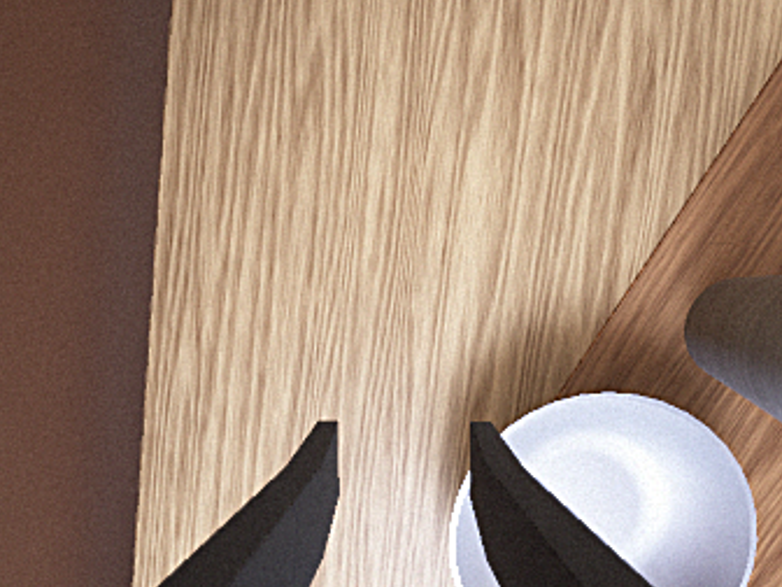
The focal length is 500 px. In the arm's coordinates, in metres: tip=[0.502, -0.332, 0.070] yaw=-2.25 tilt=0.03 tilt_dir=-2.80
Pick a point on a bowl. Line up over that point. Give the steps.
Bowl: at (631, 501)
Going straight down, the gripper lands at: (396, 337)
Gap right in the image ≈ 0.132 m
Gap up in the image ≈ -0.092 m
Image right, in the arm's axes = (cos(yaw), sin(yaw)) = (cos(-2.25), sin(-2.25)) = (-0.628, -0.778)
Image up, in the arm's axes = (-sin(yaw), cos(yaw)) = (0.778, -0.628)
Move = gap right × image right + gap up × image up = 0.132 × (-0.628, -0.778) + (-0.092) × (0.778, -0.628) = (-0.154, -0.045) m
Goal = tip + move = (0.502, -0.332) + (-0.154, -0.045) = (0.348, -0.377) m
Distance to move = √((-0.154)² + (-0.045)²) = 0.160 m
Lined up to begin with (within 0.02 m)? 0.160 ≥ 0.02, so no
